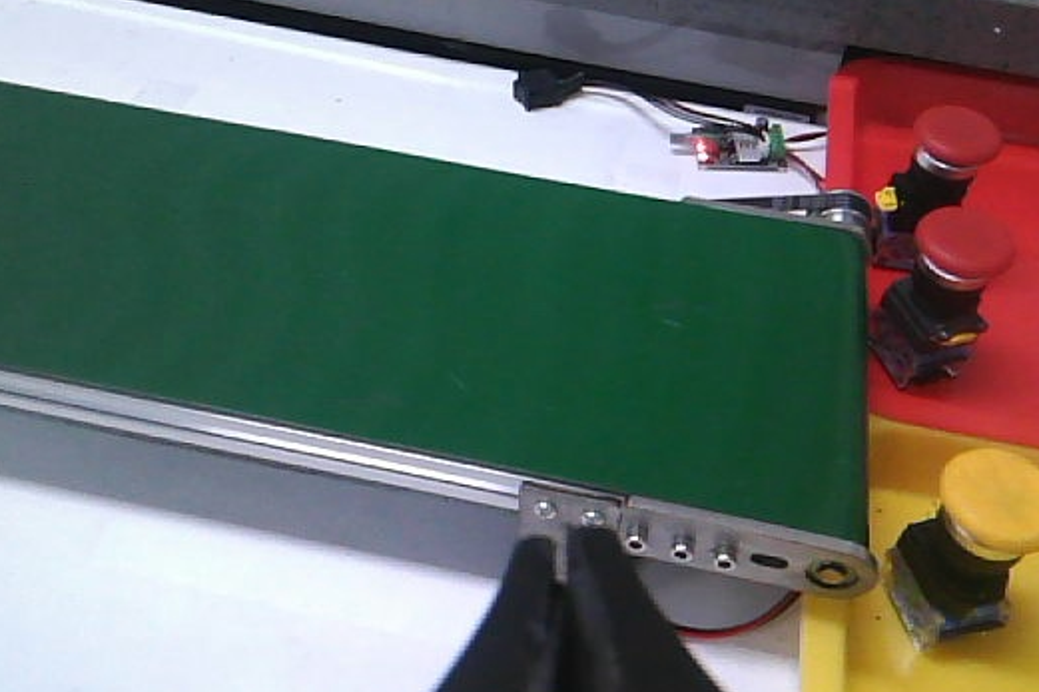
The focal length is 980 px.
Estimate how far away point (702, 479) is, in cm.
31.7
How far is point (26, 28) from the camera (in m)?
0.60
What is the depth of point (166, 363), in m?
0.34
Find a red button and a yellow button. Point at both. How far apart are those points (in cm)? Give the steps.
Red button: at (954, 134), depth ≈ 42.7 cm
Yellow button: at (1004, 503), depth ≈ 30.5 cm
Difference across the image ≈ 14.4 cm
Depth difference = 42.7 - 30.5 = 12.2 cm
Straight-line distance = √(difference across the image² + depth difference²) = √(14.4² + 12.2²) = 18.9 cm
